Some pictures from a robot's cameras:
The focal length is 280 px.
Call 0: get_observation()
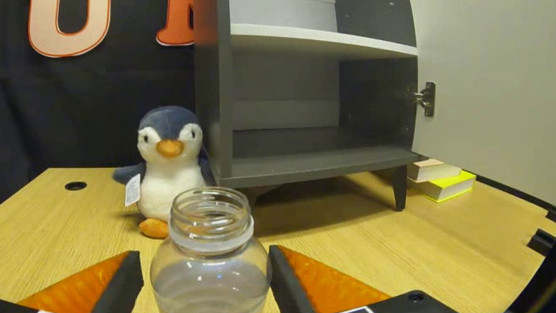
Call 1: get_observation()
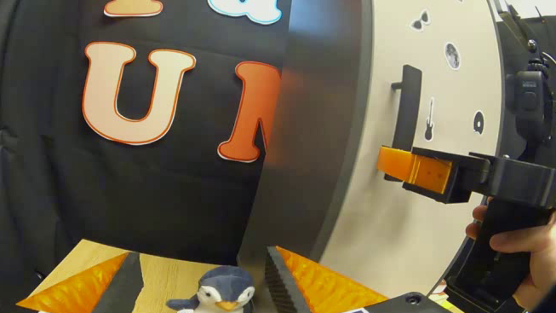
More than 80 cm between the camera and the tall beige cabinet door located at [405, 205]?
no
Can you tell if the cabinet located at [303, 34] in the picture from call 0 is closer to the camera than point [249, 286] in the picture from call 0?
no
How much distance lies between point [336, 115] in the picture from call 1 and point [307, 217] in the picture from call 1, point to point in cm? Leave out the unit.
15.8
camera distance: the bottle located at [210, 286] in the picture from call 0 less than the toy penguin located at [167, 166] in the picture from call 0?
yes
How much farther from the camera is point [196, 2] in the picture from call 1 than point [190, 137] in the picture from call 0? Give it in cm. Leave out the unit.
28.5
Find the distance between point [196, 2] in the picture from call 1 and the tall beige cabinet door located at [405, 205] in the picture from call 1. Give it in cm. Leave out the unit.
77.9
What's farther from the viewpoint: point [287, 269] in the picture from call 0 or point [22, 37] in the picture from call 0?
point [22, 37] in the picture from call 0
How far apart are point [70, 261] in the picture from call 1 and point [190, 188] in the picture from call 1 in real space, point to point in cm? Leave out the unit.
41.9
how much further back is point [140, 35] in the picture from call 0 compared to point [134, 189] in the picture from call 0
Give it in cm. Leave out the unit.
22.8
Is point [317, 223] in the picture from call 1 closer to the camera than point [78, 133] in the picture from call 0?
yes
